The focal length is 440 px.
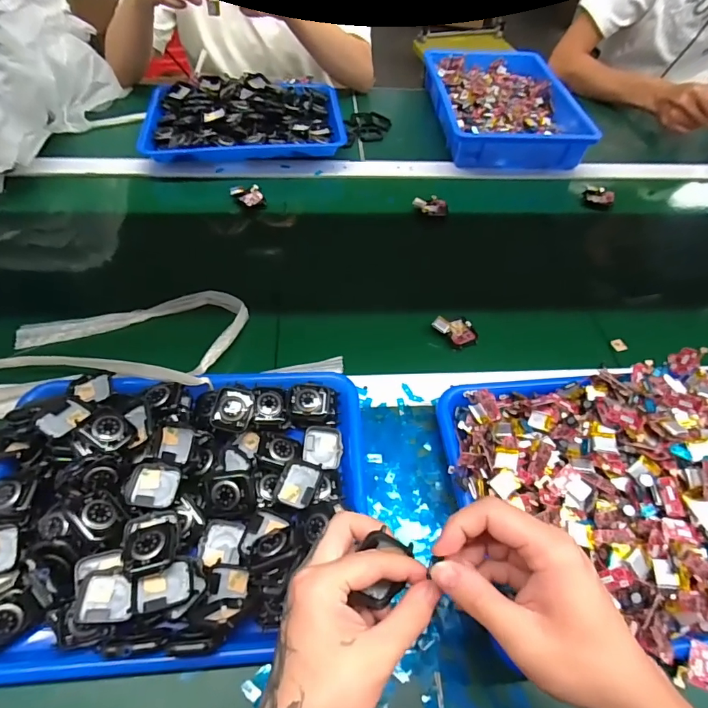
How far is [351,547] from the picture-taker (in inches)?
11.25

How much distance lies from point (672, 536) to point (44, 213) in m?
0.909

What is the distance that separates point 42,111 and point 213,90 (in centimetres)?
26.7

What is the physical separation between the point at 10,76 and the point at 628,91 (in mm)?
1057

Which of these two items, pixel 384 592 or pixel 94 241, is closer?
pixel 384 592

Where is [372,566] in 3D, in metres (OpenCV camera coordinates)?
(0.011, 0.126, 0.261)

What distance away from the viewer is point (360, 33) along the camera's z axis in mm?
864

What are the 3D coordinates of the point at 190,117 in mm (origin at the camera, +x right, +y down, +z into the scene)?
(-267, -386, 727)

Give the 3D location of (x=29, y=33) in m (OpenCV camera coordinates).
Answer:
(-0.456, -0.450, 0.628)

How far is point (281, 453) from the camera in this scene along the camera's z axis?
41.9 cm

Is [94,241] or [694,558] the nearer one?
[694,558]

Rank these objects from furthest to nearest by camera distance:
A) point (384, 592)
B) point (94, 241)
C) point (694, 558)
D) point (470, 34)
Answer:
1. point (470, 34)
2. point (94, 241)
3. point (694, 558)
4. point (384, 592)

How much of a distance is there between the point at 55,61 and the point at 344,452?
0.765m

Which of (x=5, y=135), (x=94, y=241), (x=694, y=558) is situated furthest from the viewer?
(x=94, y=241)

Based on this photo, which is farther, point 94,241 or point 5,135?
point 94,241

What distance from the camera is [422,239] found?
725 millimetres

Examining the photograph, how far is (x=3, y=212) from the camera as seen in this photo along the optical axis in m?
0.688

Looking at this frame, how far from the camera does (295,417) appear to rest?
437mm

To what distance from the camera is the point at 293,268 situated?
1.186 m

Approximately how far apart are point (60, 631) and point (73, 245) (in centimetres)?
66.1

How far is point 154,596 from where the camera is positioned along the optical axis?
1.093 ft

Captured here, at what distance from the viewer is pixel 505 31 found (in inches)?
85.97

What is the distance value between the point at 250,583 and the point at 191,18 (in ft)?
3.278
